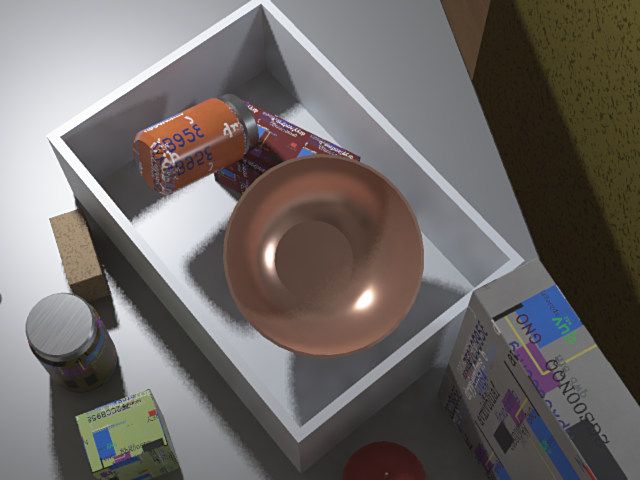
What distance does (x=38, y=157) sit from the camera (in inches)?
45.04

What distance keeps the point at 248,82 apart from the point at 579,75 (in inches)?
16.38

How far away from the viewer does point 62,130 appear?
40.13 inches

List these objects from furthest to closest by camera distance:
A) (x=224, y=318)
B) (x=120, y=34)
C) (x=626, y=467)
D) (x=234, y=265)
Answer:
1. (x=120, y=34)
2. (x=224, y=318)
3. (x=234, y=265)
4. (x=626, y=467)

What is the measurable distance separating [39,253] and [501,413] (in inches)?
19.97

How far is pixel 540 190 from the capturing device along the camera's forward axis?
156.1cm

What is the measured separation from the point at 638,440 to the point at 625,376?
685 millimetres

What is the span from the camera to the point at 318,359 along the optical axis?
41.23 inches

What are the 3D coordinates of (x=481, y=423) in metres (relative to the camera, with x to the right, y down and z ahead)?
(0.140, 0.159, 0.933)

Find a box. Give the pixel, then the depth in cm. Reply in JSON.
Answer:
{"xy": [128, 439], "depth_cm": 92.7}

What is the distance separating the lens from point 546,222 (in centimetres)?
156.9

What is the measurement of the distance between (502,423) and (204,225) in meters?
0.391

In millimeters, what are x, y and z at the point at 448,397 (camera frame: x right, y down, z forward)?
(119, 146, 998)

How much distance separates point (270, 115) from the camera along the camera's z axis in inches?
42.49

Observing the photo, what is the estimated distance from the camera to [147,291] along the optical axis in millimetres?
1080

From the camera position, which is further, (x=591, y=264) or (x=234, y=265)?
(x=591, y=264)

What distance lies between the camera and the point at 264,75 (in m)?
1.182

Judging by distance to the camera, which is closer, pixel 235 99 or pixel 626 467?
pixel 626 467
